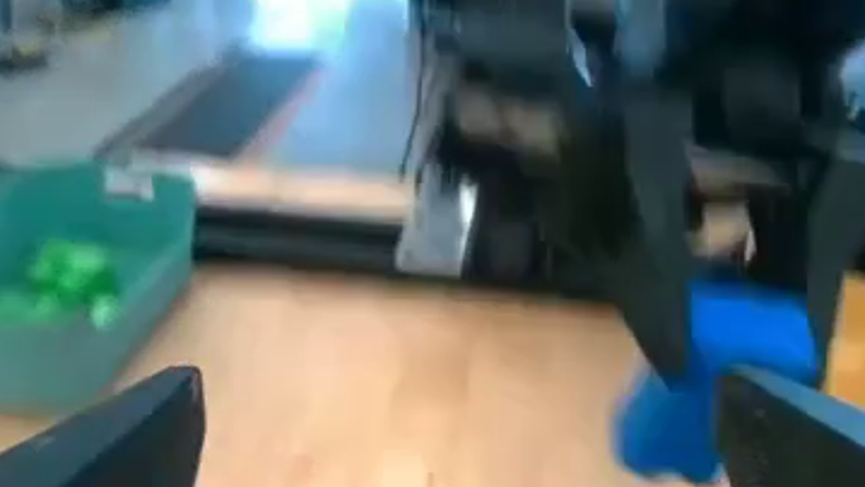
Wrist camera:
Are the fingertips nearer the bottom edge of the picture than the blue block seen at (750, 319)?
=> Yes.
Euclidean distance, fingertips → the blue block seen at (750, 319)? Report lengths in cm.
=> Around 12.4 centimeters.
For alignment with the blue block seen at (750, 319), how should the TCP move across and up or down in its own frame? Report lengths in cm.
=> 8.3 centimeters right, 2.3 centimeters down.
